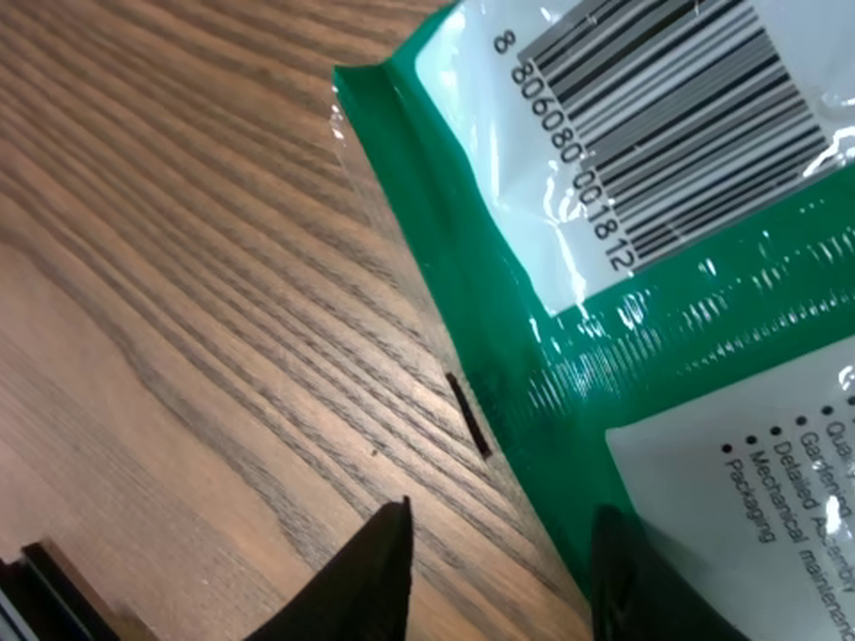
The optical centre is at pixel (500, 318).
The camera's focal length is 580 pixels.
Q: Tell me where the packet is, measured from the fingertips: x, y, z in metres, camera axes x right, y down, z forward.
A: (0.037, -0.054, -0.005)
Q: Measured from the camera, what are the coordinates of the barcode along x right, y down, z forward? Please use metres.
A: (0.026, -0.040, 0.092)
